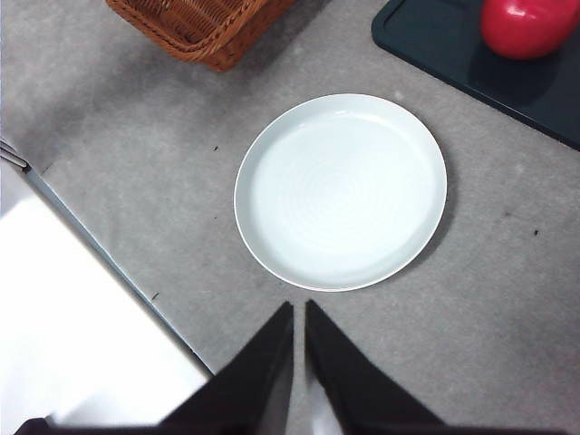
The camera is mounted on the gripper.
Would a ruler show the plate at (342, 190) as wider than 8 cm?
Yes.
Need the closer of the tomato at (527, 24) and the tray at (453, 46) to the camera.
Closer: the tomato
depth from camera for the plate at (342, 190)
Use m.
0.368 m or so.
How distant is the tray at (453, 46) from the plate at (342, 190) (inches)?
It's about 6.9 in.
